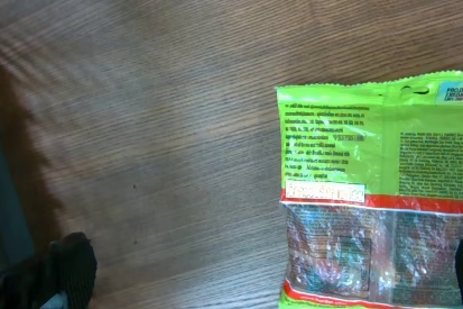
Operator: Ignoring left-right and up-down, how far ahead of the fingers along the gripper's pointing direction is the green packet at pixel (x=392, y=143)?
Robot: Approx. 12.0cm.
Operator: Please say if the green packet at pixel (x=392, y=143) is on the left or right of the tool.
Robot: Confirmed: right.
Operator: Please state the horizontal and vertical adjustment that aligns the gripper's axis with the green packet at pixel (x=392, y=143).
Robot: Go 6.9cm to the right and 3.4cm down.
